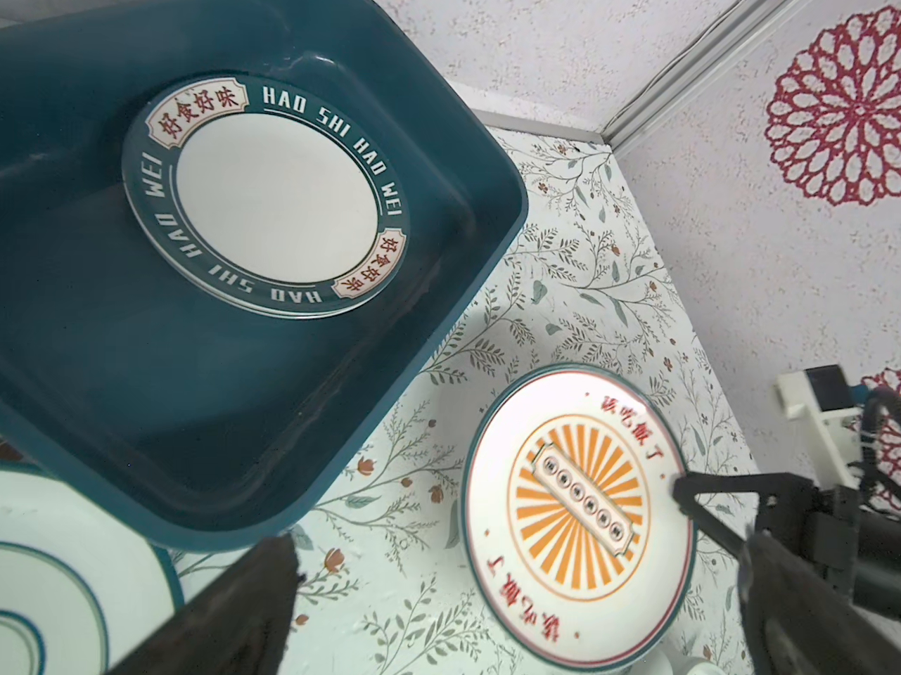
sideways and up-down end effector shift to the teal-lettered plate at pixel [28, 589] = 21cm to the left / 11cm down
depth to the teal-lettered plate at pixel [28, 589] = 21cm
